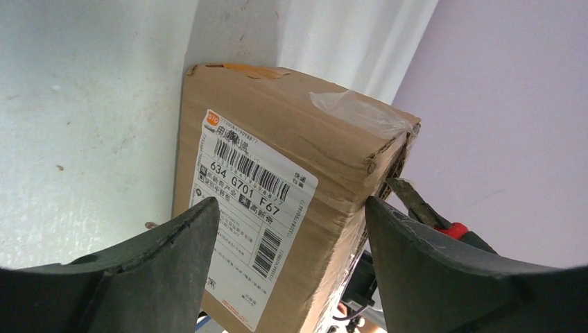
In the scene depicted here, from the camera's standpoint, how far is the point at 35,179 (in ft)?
0.41

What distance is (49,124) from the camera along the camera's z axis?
121 mm

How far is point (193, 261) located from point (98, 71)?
92 millimetres

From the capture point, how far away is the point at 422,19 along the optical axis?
0.60 metres

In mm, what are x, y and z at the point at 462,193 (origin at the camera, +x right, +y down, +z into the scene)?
(399, 62, 712)

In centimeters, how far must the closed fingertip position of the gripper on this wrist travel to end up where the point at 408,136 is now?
7.0

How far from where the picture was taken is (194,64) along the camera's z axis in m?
0.17

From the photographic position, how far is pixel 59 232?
14.7 cm

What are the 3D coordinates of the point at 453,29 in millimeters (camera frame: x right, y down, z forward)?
(361, -317, 680)

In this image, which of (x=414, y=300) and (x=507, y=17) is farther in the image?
(x=507, y=17)

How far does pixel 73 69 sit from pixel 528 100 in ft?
2.58

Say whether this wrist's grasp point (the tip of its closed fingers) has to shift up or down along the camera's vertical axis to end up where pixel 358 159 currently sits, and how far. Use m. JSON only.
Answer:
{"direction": "up", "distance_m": 0.021}

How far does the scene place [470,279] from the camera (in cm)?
6.0

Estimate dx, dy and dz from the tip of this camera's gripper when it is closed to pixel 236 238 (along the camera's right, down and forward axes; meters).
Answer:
(-0.031, 0.023, 0.020)

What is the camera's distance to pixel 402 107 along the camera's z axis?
29.46 inches

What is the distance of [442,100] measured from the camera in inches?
27.86

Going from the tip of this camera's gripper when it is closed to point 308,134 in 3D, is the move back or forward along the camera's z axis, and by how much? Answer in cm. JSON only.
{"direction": "back", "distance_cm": 2.1}

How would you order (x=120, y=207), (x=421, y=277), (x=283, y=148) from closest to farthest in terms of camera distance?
1. (x=421, y=277)
2. (x=283, y=148)
3. (x=120, y=207)

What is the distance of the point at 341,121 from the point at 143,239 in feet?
0.30

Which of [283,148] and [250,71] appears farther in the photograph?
[250,71]

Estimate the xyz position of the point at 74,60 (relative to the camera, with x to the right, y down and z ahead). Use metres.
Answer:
(-0.089, -0.043, 0.119)

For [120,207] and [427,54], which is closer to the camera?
[120,207]

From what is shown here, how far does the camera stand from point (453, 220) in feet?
2.39

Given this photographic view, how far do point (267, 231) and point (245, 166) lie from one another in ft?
0.12

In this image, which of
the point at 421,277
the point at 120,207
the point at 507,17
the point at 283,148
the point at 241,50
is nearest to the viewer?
the point at 421,277

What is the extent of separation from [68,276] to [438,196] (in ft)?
2.60

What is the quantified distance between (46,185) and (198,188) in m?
0.07
